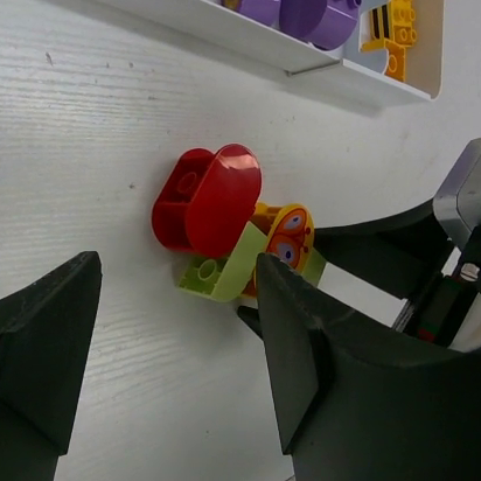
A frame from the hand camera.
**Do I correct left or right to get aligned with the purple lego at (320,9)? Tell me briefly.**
To center on the purple lego at (320,9), the arm must translate right.

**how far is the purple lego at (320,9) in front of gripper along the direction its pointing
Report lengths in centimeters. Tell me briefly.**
The gripper's remaining advance to be level with the purple lego at (320,9) is 18.2 centimetres.

